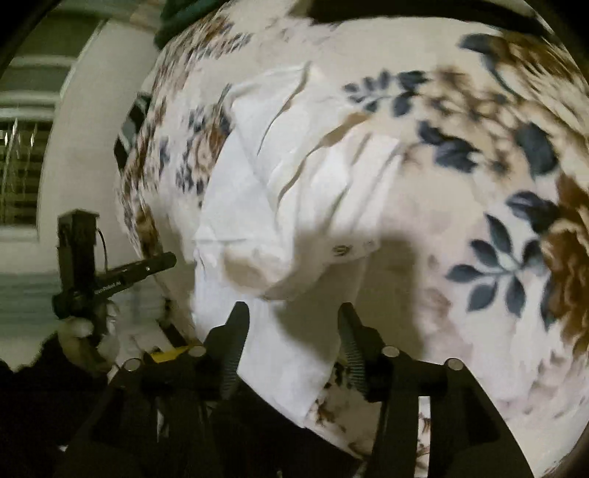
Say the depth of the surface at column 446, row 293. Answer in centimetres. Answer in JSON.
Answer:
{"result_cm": 11.7}
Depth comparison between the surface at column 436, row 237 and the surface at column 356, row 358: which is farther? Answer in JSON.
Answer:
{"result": "surface at column 436, row 237"}
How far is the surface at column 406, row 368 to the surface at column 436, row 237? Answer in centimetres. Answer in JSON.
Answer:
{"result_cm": 8.7}
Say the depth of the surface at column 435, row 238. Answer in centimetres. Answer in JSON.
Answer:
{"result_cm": 11.8}
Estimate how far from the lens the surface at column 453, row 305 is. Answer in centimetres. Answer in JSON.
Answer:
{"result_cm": 11.3}
